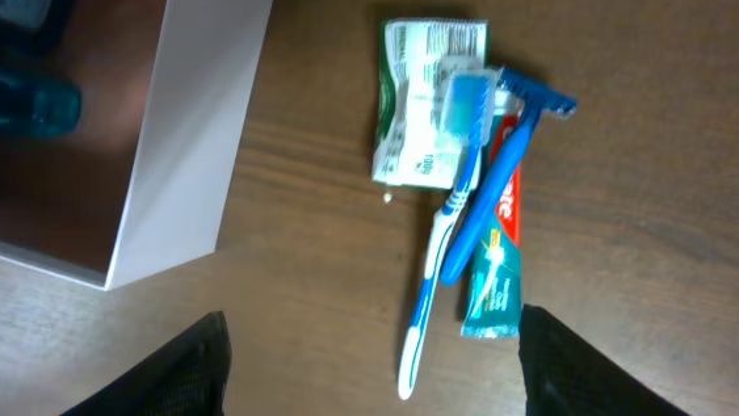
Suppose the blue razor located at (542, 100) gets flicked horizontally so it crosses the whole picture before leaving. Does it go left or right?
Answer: Left.
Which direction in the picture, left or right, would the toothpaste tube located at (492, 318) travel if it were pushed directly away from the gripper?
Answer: Right.
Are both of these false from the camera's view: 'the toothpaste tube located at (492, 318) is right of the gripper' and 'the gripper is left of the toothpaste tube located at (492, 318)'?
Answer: No.
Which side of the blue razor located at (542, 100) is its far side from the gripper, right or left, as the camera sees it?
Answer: Right.
